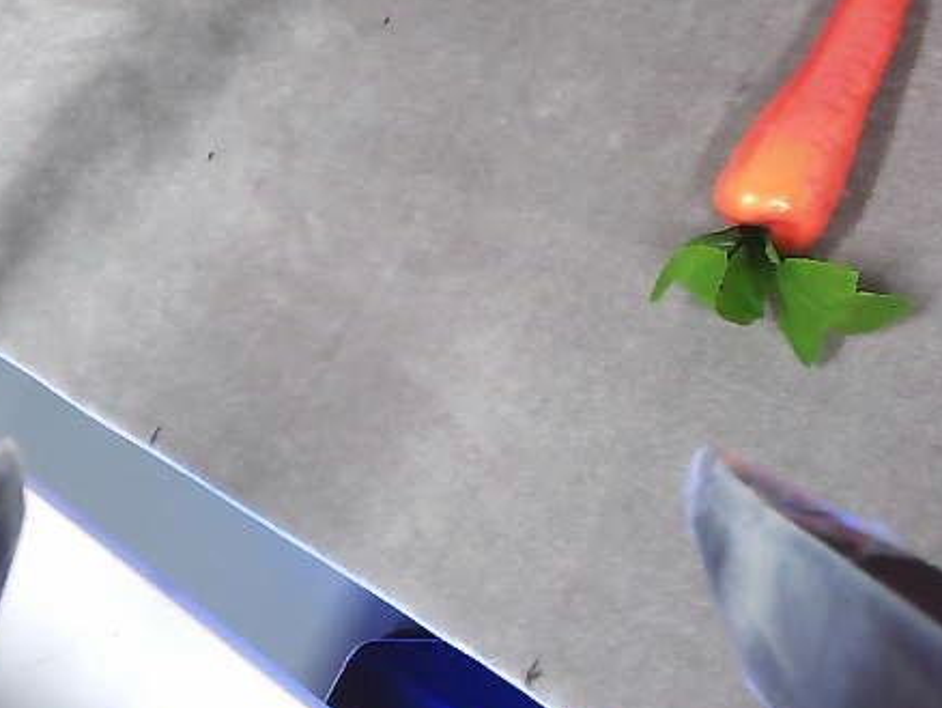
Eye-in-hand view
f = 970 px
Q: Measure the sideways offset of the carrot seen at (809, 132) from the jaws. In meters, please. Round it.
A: right 0.16m
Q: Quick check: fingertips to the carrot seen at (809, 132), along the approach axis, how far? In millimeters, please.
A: approximately 236mm
